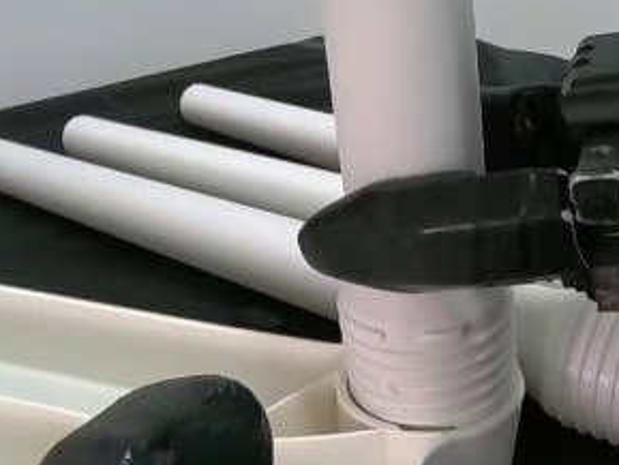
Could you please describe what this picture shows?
A black gripper is at an upright white tube with a ridged lower end set in a white plastic part, while more white tubes lie on a black surface behind it.
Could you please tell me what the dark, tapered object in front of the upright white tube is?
It is a black finger of the gripper.
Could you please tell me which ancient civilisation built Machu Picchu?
The Inca civilisation
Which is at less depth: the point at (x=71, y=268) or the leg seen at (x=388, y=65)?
The leg seen at (x=388, y=65).
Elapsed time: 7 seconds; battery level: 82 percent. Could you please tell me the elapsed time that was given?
The elapsed time is 7 seconds.
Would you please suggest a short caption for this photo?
A robotic gripper works with white plastic tubes.
